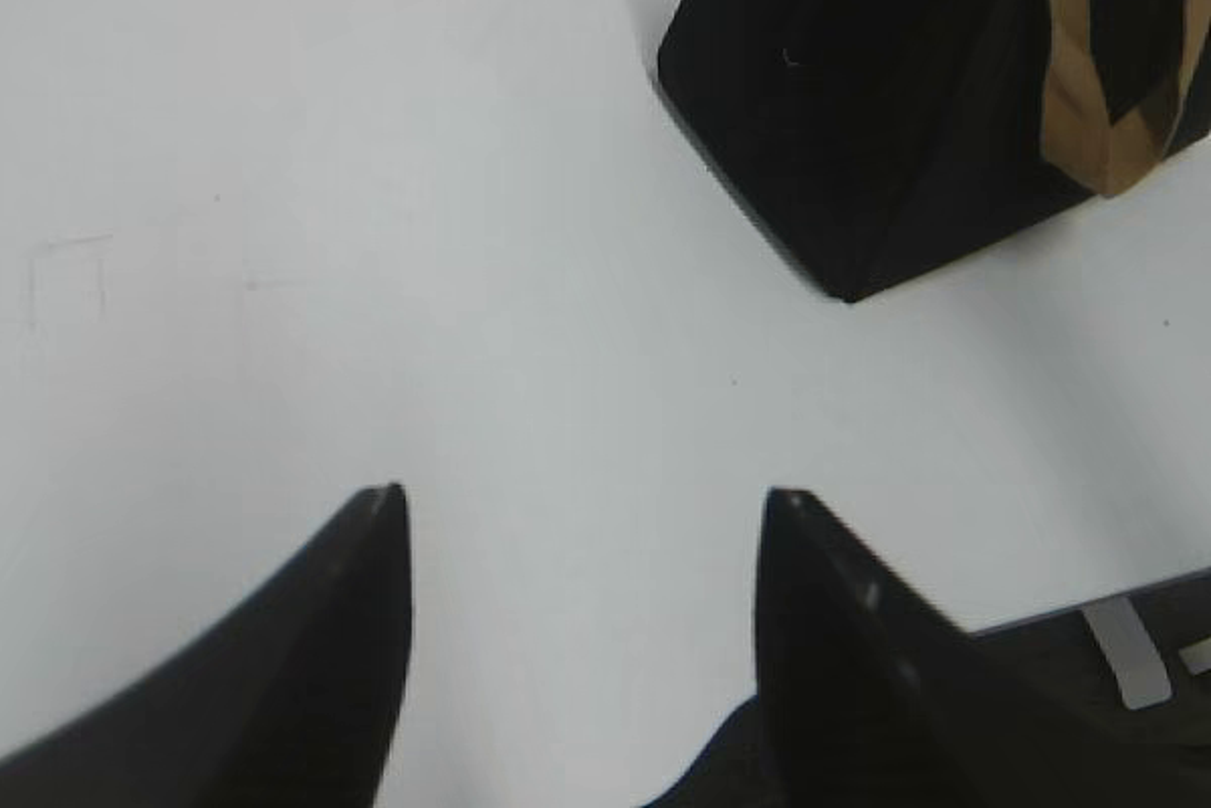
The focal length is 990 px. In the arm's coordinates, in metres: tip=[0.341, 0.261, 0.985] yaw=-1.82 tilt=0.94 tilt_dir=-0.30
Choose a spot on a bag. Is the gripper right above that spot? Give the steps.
Bag: pixel (868, 81)
Where the gripper would land: (515, 802)
Offset right in the image ≈ 0.118 m
Offset up in the image ≈ 0.234 m
Image right, in the arm's axes = (cos(yaw), sin(yaw)) = (cos(-1.82), sin(-1.82)) = (-0.247, -0.969)
Image up, in the arm's axes = (-sin(yaw), cos(yaw)) = (0.969, -0.247)
Move = offset right × image right + offset up × image up = 0.118 × (-0.247, -0.969) + 0.234 × (0.969, -0.247) = (0.198, -0.172) m
Target = tip + move = (0.341, 0.261) + (0.198, -0.172) = (0.539, 0.089) m
Distance to move = √(0.198² + (-0.172)²) = 0.262 m
Lined up (within 0.02 m)? 0.262 ≥ 0.02, so no
